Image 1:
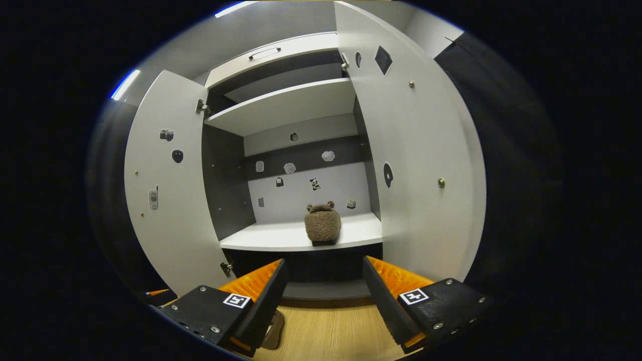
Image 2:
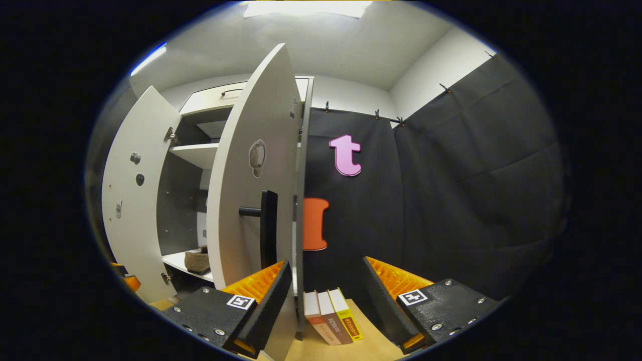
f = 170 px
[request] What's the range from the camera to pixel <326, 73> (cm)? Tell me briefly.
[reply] Around 157.7 cm.
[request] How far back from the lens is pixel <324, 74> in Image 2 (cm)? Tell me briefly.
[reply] That's 159.5 cm.
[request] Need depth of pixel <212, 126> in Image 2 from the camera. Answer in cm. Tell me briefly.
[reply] 52.5 cm.
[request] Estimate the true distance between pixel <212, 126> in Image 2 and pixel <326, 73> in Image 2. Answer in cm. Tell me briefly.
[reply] Roughly 176.3 cm.
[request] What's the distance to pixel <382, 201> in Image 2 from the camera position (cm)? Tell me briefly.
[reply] It's 76.7 cm away.
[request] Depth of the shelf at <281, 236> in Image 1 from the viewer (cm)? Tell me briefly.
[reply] It's 45.4 cm away.
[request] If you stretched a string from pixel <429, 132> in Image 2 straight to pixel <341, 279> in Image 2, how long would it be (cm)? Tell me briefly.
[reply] About 99.0 cm.
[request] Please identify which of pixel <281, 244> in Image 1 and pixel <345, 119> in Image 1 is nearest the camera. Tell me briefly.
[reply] Pixel <281, 244> in Image 1 is the nearer one.
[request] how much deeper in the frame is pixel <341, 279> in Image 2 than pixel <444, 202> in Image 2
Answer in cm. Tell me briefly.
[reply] That's about 10.2 cm.
